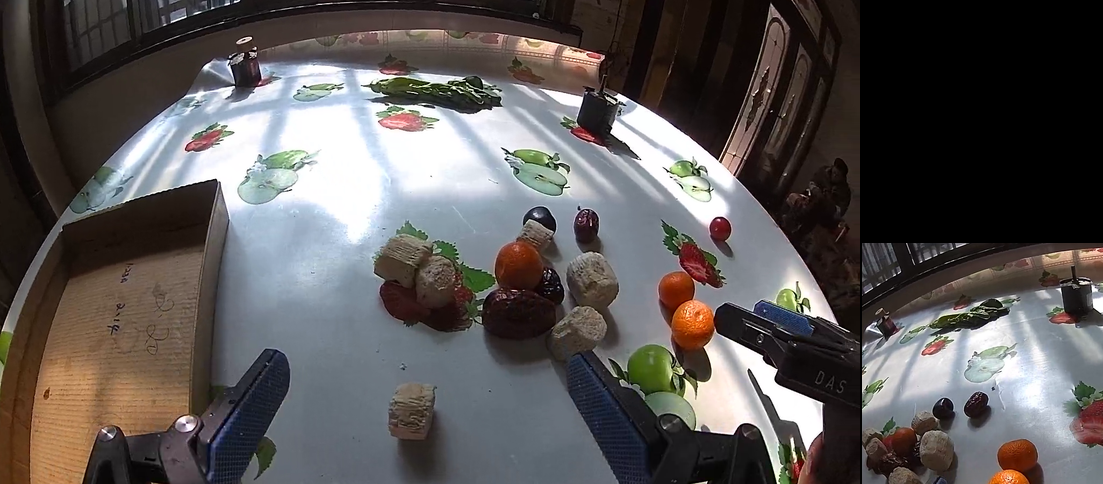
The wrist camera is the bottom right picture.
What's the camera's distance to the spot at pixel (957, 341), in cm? about 44.9 cm
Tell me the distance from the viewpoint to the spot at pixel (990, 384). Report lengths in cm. about 29.0 cm
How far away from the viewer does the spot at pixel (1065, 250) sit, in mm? about 1114 mm
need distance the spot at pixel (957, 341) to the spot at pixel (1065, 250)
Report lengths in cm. about 102.8 cm
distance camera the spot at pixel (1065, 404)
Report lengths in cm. about 21.6 cm
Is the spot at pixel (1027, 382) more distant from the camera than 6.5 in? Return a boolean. true
